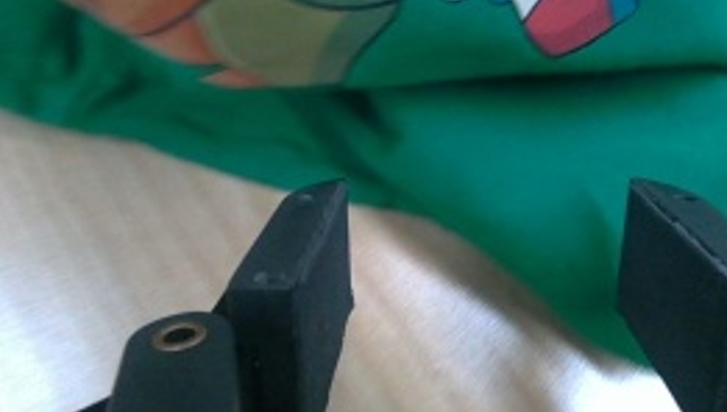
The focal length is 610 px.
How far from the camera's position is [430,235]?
5.37 inches

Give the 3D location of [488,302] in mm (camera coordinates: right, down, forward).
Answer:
(27, 20, 127)

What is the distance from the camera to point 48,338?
0.144m

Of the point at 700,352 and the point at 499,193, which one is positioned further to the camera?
the point at 499,193

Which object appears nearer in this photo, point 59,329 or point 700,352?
point 700,352

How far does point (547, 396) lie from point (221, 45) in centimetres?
9.9

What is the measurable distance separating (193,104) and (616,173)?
106 millimetres

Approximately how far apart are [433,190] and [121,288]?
7.1 cm

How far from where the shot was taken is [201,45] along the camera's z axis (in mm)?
112

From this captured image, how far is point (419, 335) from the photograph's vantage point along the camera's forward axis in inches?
5.38

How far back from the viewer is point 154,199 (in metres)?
0.143

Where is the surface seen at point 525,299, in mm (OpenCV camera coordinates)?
(34, 20, 125)

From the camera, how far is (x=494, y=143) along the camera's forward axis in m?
0.144

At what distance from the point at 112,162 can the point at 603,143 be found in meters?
0.119

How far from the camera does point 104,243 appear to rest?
0.489 ft

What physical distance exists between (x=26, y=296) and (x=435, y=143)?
3.95 inches

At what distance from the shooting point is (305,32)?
118 millimetres

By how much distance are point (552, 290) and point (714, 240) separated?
0.164 feet

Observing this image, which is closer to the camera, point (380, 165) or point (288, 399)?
point (288, 399)

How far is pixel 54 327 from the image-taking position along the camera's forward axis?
145 millimetres

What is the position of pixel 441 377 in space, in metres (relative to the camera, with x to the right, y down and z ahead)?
(0.018, 0.038, 0.134)
